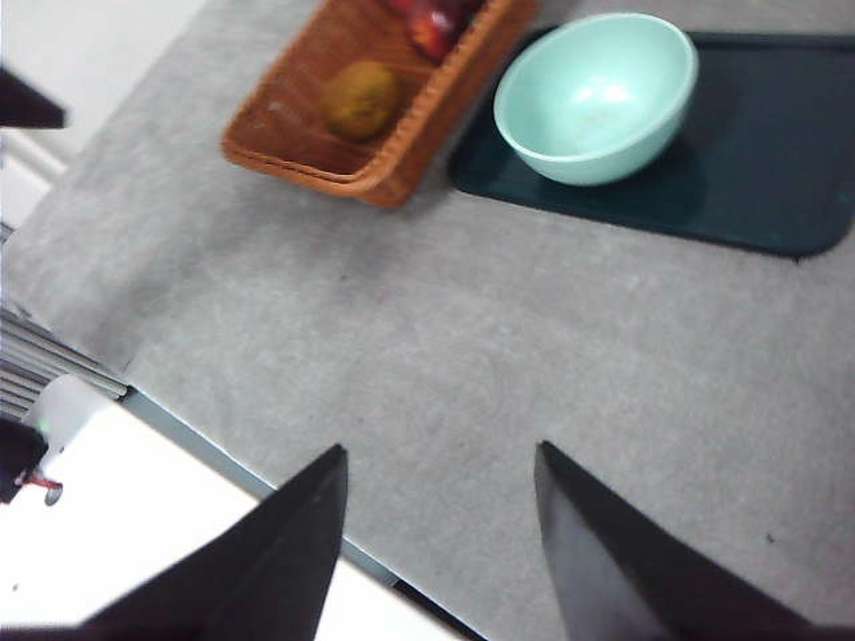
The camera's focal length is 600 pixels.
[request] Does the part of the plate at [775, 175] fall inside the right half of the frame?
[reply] Yes
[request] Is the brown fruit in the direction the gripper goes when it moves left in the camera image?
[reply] Yes
